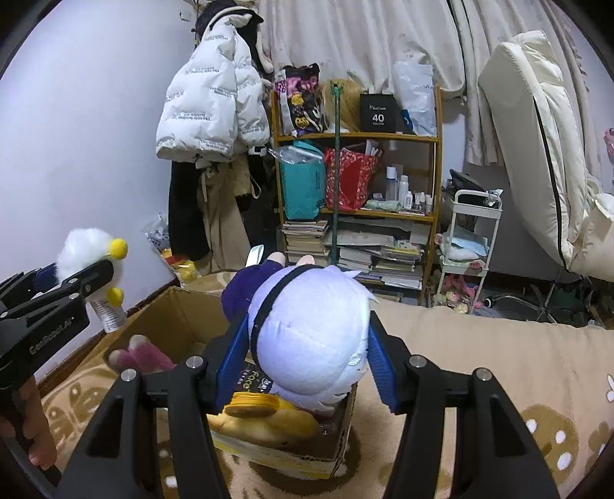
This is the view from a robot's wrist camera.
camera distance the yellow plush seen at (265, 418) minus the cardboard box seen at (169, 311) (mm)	-109
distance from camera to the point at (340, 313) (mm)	103
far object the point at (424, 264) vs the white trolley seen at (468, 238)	point at (424, 264)
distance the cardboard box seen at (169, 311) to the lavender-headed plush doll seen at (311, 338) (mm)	261
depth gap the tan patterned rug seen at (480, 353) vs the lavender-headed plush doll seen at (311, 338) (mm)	179
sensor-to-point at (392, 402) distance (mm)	64
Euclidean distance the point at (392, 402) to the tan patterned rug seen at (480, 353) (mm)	341
